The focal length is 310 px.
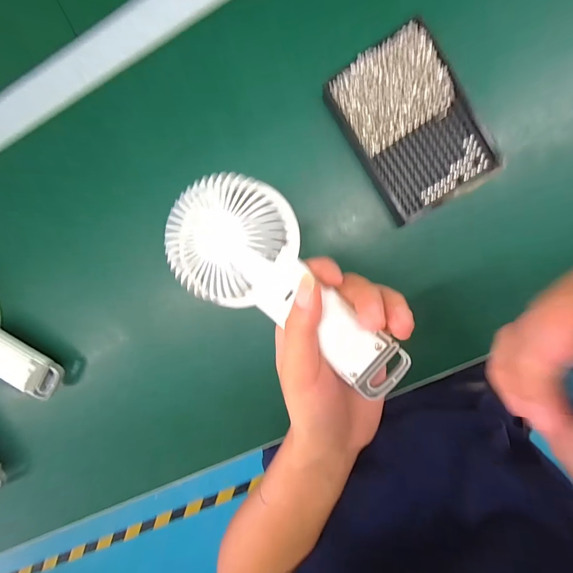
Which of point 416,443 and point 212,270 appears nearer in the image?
point 212,270

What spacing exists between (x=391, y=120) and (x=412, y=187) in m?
0.058

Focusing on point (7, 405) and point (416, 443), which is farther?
point (7, 405)

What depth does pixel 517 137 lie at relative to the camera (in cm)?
26.8

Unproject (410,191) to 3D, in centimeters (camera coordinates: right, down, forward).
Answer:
(10.7, -8.2, 26.3)

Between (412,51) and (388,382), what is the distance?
0.830ft

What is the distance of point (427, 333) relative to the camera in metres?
0.295

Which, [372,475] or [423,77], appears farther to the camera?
[372,475]

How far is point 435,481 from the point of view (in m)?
0.300

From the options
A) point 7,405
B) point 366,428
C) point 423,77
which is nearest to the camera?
point 366,428

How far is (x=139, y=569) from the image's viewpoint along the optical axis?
118.2 cm

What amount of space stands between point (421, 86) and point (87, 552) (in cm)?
172.0

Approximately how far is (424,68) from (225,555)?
0.464 metres

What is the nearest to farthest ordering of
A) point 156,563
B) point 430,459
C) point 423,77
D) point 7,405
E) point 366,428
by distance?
point 366,428, point 423,77, point 430,459, point 7,405, point 156,563

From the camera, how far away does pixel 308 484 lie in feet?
0.716

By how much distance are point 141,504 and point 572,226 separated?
1.432 metres

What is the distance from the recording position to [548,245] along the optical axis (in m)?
0.268

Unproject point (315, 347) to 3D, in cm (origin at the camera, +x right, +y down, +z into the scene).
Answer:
(1.8, 3.7, 18.2)

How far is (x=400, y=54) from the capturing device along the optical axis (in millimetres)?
242

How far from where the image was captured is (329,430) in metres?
0.190

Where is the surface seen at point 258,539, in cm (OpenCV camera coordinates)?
(-2.3, 21.4, 25.8)

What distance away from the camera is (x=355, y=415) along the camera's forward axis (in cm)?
20.5

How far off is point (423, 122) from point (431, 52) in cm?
4.9
